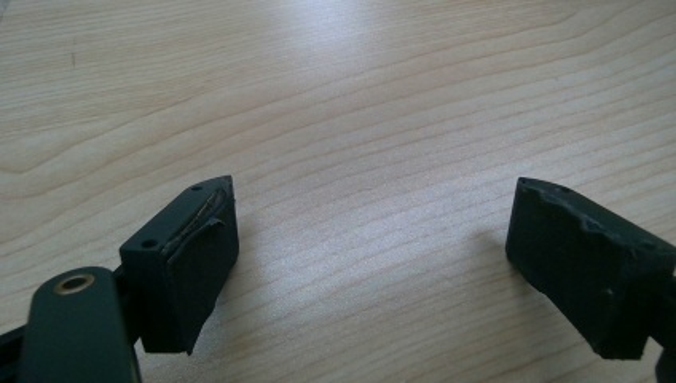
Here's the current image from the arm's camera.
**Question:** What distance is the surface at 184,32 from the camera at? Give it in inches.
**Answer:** roughly 5.6 in

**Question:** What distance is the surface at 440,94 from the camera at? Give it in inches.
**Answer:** roughly 5.0 in

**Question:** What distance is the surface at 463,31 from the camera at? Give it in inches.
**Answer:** roughly 5.6 in

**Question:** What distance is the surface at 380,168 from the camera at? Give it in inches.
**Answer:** roughly 4.5 in

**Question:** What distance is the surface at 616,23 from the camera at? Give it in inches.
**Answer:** roughly 5.7 in

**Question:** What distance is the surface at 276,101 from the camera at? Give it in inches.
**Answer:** roughly 5.0 in

